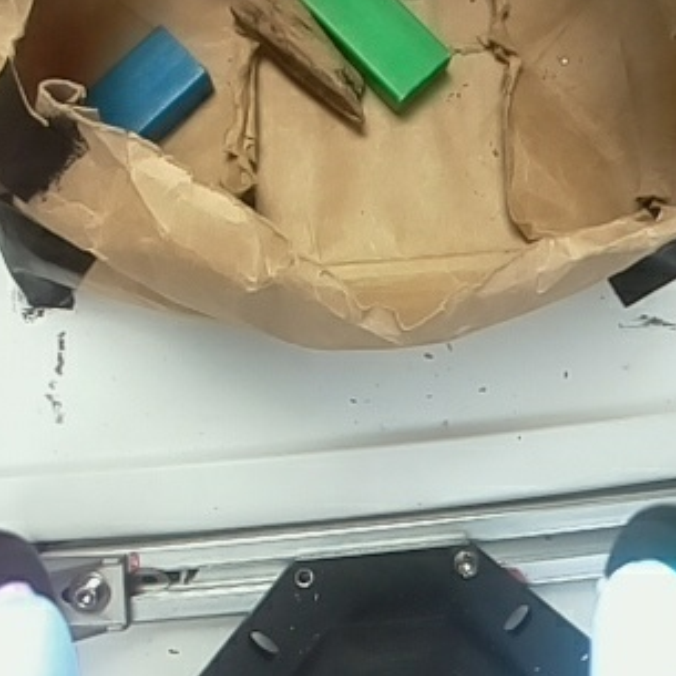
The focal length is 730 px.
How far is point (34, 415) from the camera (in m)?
0.303
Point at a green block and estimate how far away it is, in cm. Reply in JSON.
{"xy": [380, 36], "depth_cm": 30.0}
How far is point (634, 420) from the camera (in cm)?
29.5
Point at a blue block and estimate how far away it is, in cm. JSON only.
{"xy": [154, 87], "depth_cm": 29.5}
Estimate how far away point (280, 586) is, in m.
0.282
